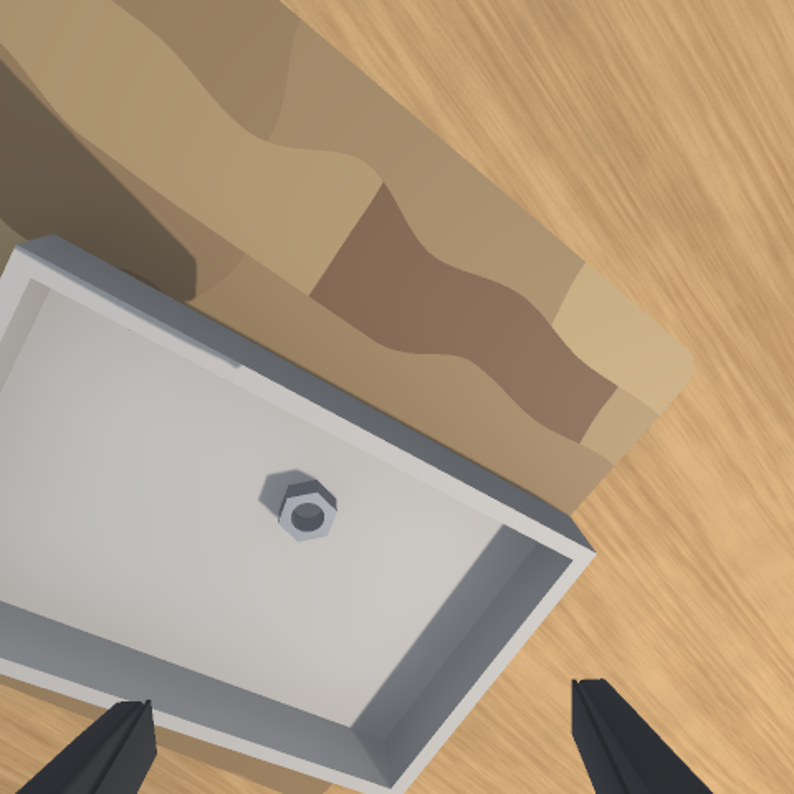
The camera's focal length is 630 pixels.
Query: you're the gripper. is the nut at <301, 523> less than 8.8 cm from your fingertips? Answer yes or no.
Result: No
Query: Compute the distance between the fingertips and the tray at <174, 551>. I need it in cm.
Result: 13.7 cm
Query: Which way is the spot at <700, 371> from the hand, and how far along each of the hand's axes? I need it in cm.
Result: Right by 12.9 cm, up by 5.7 cm and forward by 12.8 cm
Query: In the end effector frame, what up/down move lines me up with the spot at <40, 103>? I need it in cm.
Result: Up by 14.3 cm
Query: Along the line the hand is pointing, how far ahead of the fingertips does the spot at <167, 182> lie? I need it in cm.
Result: 9.0 cm
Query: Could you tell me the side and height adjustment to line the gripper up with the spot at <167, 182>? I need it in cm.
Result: Left by 6.5 cm and up by 12.2 cm
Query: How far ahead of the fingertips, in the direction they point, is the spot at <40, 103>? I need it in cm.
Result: 8.2 cm
